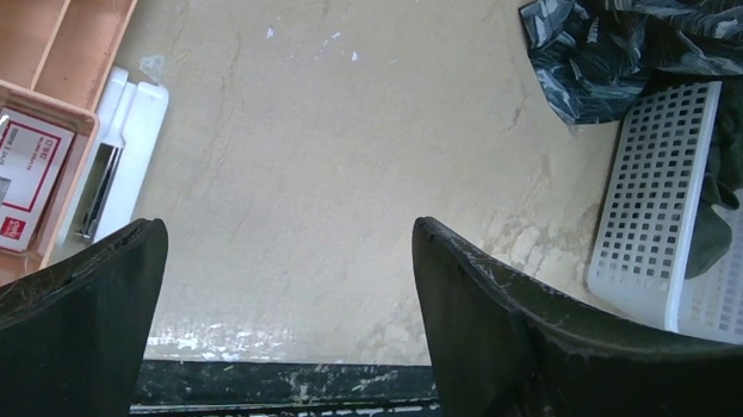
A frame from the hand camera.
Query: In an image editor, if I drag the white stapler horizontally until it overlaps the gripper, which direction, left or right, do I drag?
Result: right
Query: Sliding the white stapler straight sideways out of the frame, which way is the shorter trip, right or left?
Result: left
